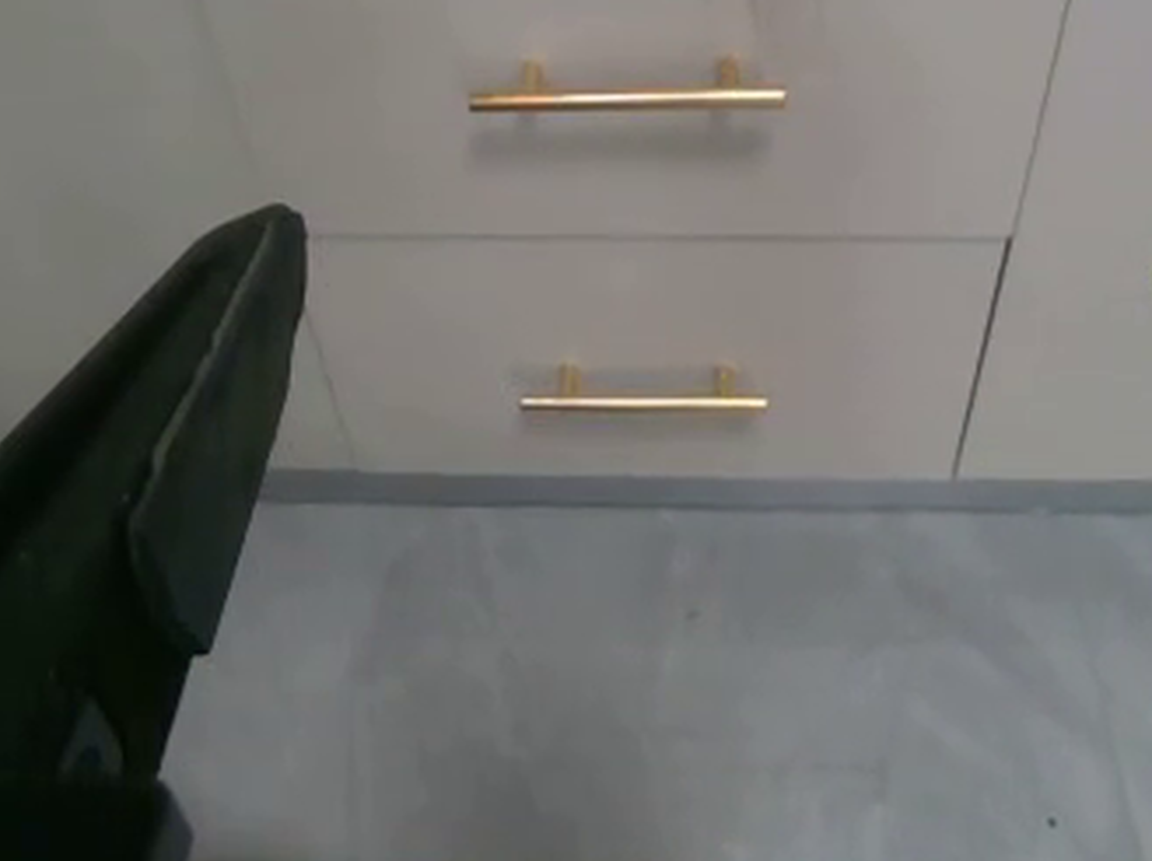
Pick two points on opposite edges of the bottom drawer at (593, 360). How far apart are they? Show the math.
Actual size ≈ 40.4 cm
Edge pixels: (330, 360), (975, 360)
Apparent size = 975 - 330 = 645 px
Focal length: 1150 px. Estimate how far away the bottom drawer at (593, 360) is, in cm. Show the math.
Depth = focal length * actual size / apparent size = 1150 * 40.4 / 645 = 72.0 cm
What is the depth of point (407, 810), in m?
0.713
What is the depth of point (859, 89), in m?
0.574
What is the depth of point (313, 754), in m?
0.725
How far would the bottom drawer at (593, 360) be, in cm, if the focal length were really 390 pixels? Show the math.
Depth = focal length * actual size / apparent size = 390 * 40.4 / 645 = 24.4 cm
